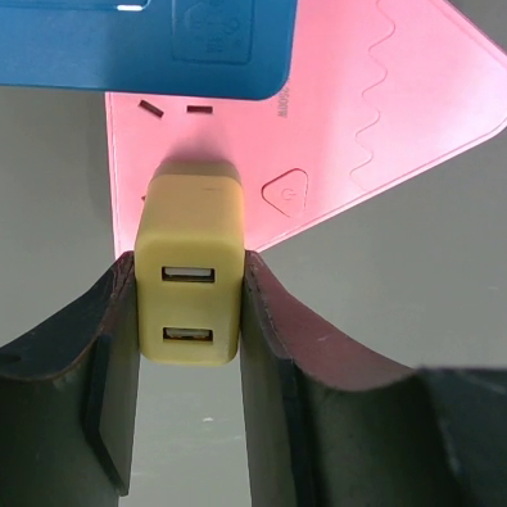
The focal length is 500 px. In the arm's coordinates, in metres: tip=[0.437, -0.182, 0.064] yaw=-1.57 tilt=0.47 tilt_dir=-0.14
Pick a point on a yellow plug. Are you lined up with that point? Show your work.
Yellow plug: at (189, 247)
Spot straight below the gripper: (189, 264)
Error right in the picture ≈ -0.001 m
Error up in the picture ≈ 0.021 m
Picture right, in the arm's axes = (cos(yaw), sin(yaw)) = (cos(-1.57), sin(-1.57)) = (0.001, -1.000)
Picture up, in the arm's axes = (-sin(yaw), cos(yaw)) = (1.000, 0.001)
Move = error right * picture right + error up * picture up = -0.001 * (0.001, -1.000) + 0.021 * (1.000, 0.001) = (0.021, 0.001) m
Target = tip + move = (0.437, -0.182) + (0.021, 0.001) = (0.458, -0.181) m
Distance to move = sqrt(0.021^2 + 0.001^2) = 0.021 m
Lined up (within 0.02 m)? 0.021 >= 0.02, so no
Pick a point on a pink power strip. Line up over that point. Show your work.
Pink power strip: at (398, 86)
Spot straight below the gripper: (189, 264)
Error right in the picture ≈ 0.058 m
Error up in the picture ≈ 0.050 m
Picture right, in the arm's axes = (cos(yaw), sin(yaw)) = (cos(-1.57), sin(-1.57)) = (0.001, -1.000)
Picture up, in the arm's axes = (-sin(yaw), cos(yaw)) = (1.000, 0.001)
Move = error right * picture right + error up * picture up = 0.058 * (0.001, -1.000) + 0.050 * (1.000, 0.001) = (0.050, -0.058) m
Target = tip + move = (0.437, -0.182) + (0.050, -0.058) = (0.487, -0.240) m
Distance to move = sqrt(0.050^2 + (-0.058)^2) = 0.077 m
Lined up already (within 0.02 m)? 0.077 >= 0.02, so no
